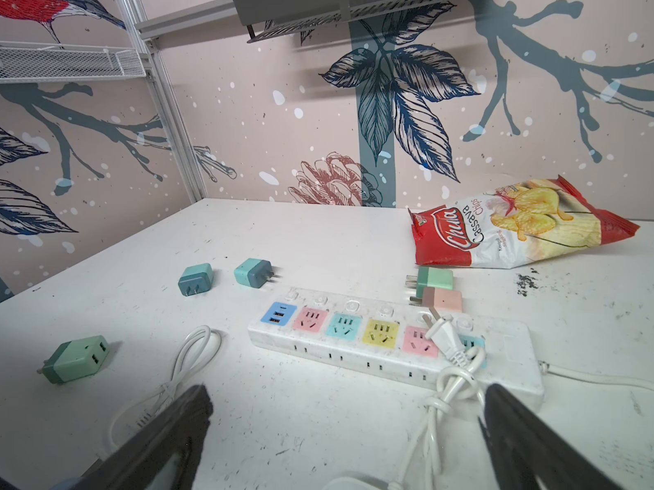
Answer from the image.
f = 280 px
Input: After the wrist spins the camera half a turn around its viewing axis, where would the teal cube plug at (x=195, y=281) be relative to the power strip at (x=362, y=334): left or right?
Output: right
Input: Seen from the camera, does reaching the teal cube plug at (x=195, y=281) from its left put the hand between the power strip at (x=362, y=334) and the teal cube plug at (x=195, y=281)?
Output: no
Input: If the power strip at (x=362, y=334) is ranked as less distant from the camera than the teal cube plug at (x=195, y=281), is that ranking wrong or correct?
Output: correct
